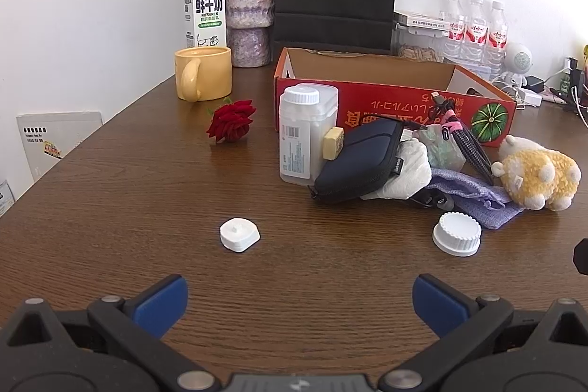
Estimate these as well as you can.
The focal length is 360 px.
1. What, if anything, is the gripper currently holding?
The gripper is not holding anything.
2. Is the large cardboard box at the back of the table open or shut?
The cardboard box is open at the top.
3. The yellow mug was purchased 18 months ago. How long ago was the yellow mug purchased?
18 months ago.
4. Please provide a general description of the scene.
A dark wooden table holds a range of small objects, including a yellow mug, a red flower, a white plastic bottle, a dark case and a plush toy. A red cardboard box stands behind them, with bottles and other containers farther back. Two gripper fingers with blue pads are visible along the bottom of the view.
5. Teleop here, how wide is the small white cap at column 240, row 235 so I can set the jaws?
3 cm
